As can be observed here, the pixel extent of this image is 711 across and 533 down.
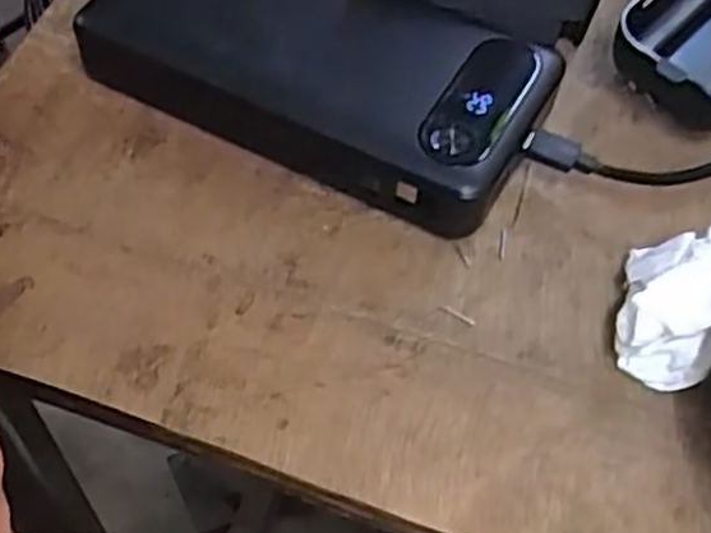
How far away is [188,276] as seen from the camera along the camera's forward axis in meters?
0.271

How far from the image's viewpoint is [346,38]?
29.7 cm

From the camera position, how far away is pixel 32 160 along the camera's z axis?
11.58 inches

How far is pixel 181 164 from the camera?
0.971 ft

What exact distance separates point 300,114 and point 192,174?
43 millimetres

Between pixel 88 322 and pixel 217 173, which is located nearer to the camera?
pixel 88 322

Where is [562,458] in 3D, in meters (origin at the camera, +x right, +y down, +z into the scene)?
(0.055, 0.052, 0.246)

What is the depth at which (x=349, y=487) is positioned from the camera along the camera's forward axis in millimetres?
237

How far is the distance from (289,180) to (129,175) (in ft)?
0.174

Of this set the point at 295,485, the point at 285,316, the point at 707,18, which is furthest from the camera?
the point at 707,18

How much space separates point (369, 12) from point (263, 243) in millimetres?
87

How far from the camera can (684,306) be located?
25.3 cm

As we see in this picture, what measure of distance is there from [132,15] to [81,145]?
0.153 ft

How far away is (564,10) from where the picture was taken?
1.048 feet

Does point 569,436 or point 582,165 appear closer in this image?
point 569,436

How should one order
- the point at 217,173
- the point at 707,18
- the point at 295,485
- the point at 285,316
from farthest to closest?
the point at 707,18 → the point at 217,173 → the point at 285,316 → the point at 295,485

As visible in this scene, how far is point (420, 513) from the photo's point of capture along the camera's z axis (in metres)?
0.233

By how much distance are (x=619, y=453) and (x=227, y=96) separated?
6.21 inches

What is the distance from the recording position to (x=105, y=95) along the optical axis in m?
0.311

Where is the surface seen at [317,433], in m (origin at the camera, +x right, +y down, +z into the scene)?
(-0.011, 0.046, 0.245)

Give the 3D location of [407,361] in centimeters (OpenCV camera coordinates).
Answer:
(1.4, 2.8, 26.0)

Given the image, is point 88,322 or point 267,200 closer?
point 88,322

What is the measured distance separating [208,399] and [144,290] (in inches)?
1.68
